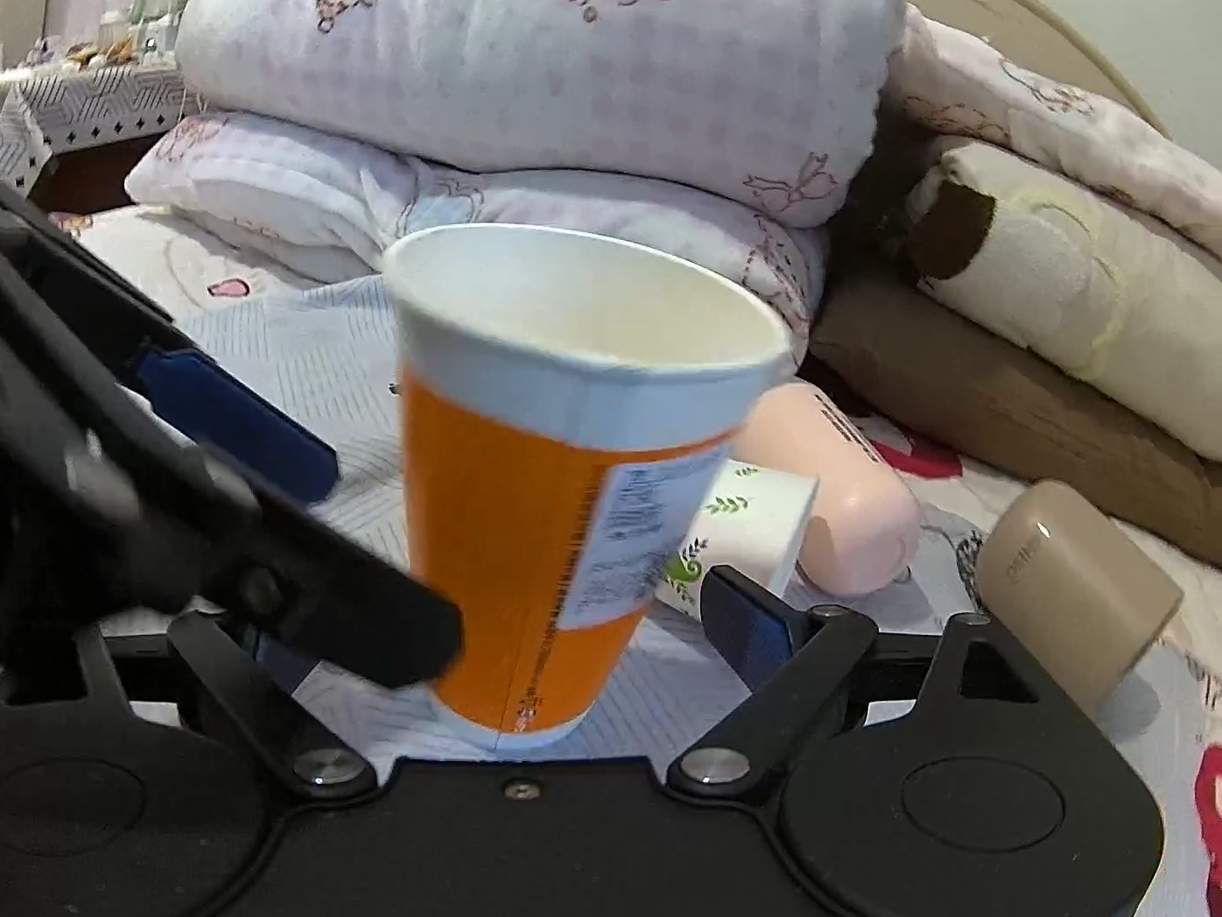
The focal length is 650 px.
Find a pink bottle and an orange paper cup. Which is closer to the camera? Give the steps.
Pink bottle: at (864, 527), depth: about 23.4 cm
Orange paper cup: at (582, 381), depth: about 10.9 cm
Depths: 10.9 < 23.4
Closer to the camera: orange paper cup
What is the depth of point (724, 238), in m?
0.39
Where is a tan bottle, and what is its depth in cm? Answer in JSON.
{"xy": [1058, 571], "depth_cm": 21.1}
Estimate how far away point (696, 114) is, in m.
0.37
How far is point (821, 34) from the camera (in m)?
0.32
